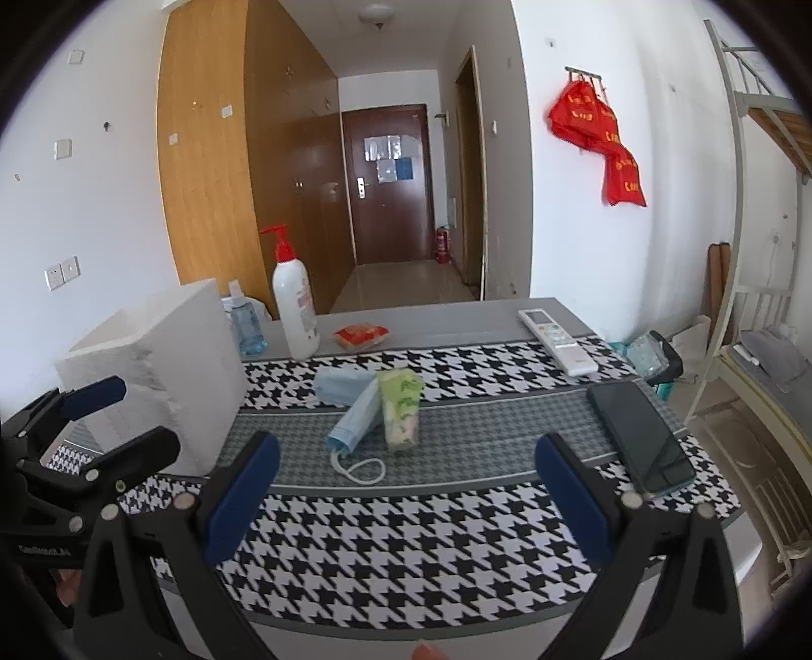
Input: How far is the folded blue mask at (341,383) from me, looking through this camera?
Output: 33.9 cm
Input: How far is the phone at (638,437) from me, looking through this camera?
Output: 23.9 cm
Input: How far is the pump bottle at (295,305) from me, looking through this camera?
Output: 40.9 cm
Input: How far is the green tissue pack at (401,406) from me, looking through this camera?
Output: 27.9 cm
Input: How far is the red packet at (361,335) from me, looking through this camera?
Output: 45.1 cm
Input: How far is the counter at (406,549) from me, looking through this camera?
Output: 19.5 cm
